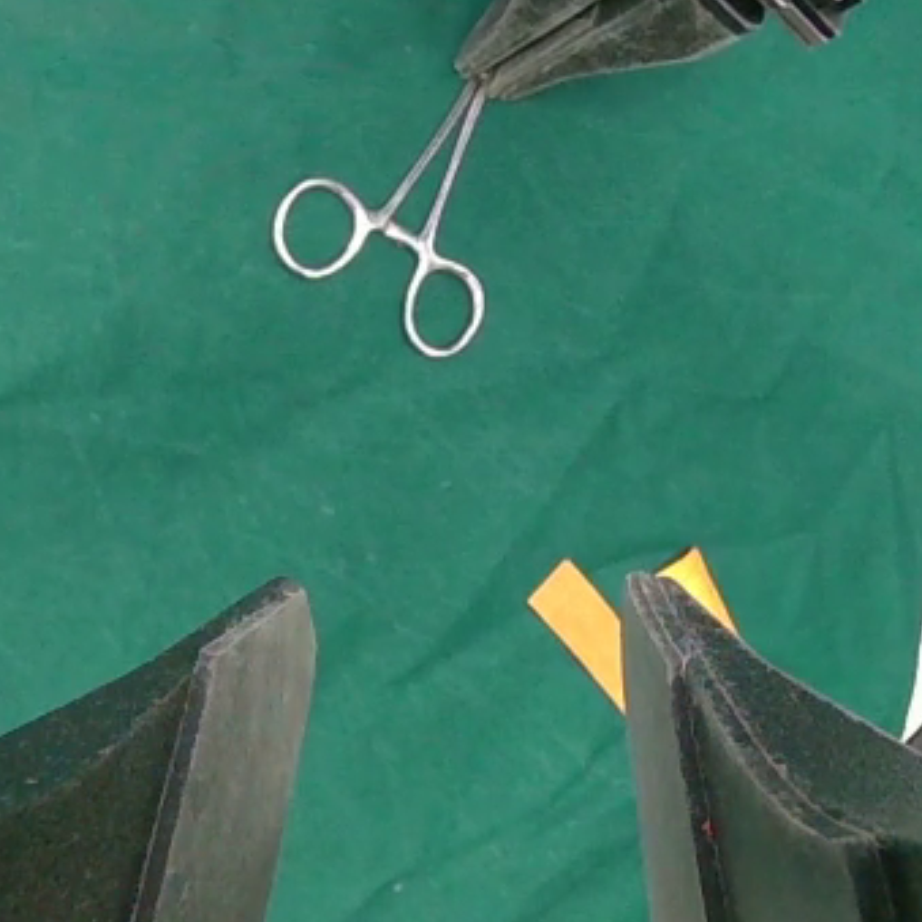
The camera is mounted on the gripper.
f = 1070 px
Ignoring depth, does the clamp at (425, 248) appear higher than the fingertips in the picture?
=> Yes.
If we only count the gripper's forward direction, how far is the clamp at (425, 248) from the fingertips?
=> The approach depth from the fingertips to the clamp at (425, 248) is about 16.6 centimetres.
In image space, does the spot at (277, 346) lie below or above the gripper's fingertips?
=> In the camera image, the spot at (277, 346) is above the gripper's fingertips.
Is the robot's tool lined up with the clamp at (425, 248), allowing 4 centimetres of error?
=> no
